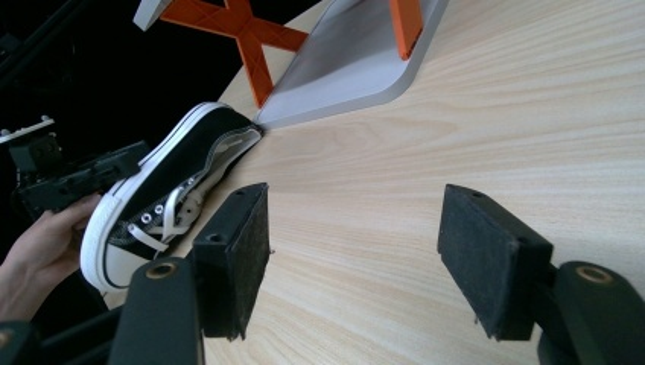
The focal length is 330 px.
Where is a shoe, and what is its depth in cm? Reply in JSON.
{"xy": [148, 209], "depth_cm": 36.0}
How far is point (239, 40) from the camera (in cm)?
41.6
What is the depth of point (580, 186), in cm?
13.5
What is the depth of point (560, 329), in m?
0.06
